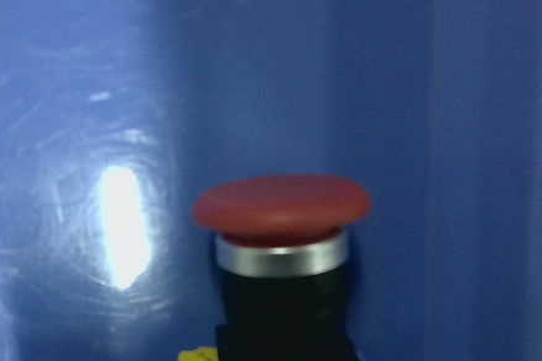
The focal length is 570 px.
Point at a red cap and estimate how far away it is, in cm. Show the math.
Location: (283, 210)
Opposite edges: (192, 215), (370, 206)
Size in the image = sqrt((370 - 192)^2 + (215 - 206)^2) = 178 px
Physical size: about 3.8 cm
Depth = focal length * physical size / size in the image = 570 * 3.8 / 178 = 12.2 cm
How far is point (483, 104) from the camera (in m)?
0.135
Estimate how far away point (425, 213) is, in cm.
14.5
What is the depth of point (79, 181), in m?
0.142
